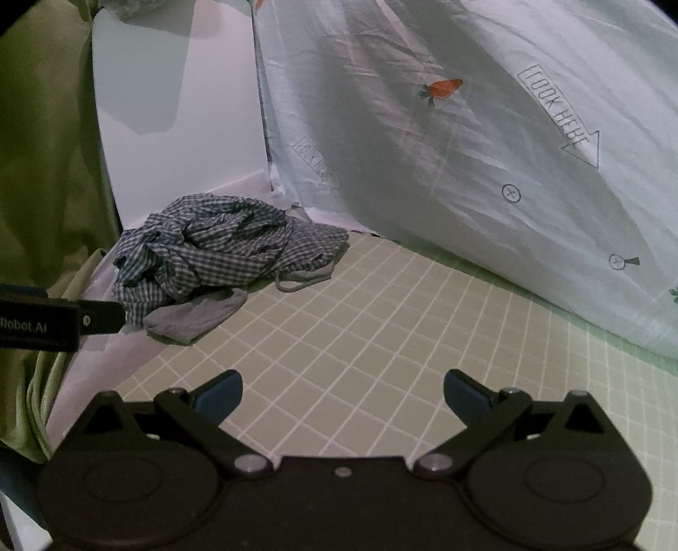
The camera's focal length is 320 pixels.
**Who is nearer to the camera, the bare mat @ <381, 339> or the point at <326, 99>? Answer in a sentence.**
Between the bare mat @ <381, 339> and the point at <326, 99>, the lens is nearest to the bare mat @ <381, 339>.

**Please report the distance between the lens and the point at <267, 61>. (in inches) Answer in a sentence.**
The depth of the point at <267, 61> is 20.9 in.

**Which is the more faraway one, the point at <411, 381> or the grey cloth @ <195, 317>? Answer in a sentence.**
Between the point at <411, 381> and the grey cloth @ <195, 317>, the object deeper in the scene is the grey cloth @ <195, 317>.

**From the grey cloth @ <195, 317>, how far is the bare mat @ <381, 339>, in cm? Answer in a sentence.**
As the crow flies, the grey cloth @ <195, 317> to the bare mat @ <381, 339> is 25.0 cm.

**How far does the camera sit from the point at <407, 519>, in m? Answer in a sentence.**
The point at <407, 519> has a depth from the camera of 0.041 m.

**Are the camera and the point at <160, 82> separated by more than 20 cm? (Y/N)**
Y.

